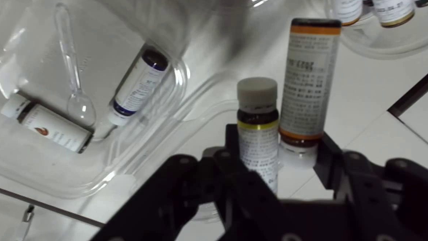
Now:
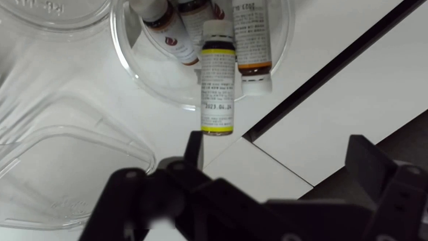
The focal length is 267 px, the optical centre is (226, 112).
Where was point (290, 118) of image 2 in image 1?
out of view
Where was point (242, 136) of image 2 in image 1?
[387, 110]
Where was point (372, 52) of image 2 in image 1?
out of view
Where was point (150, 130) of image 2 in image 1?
hidden
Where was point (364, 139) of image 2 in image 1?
on the gripper
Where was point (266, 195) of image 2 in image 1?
hidden
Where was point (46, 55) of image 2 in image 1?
[214, 36]
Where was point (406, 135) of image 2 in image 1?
out of view
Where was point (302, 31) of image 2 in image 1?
out of view
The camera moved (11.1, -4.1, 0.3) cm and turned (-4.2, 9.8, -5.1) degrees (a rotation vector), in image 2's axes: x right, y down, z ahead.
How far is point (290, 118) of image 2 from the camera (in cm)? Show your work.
Match in image 1: out of view, so can't triangulate
Depth by eye ≈ 32.6 cm
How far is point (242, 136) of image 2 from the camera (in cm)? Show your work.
Match in image 1: (387, 110)
Lens distortion: small
Without the rotation = (387, 110) rotated by (4.2, -9.8, 5.1) degrees = (331, 103)
Disparity in x = 331 − 242 = 89 px
Pixels from centre = 331 − 226 = 105 px
Depth = (focal length × move right − pixels from centre × move ahead) ÷ disparity = (267 × 11.1 − 105 × 0.3) ÷ 89 = (2963.7 − 31.5) ÷ 89 = 2932.2 ÷ 89 = 32.9 cm
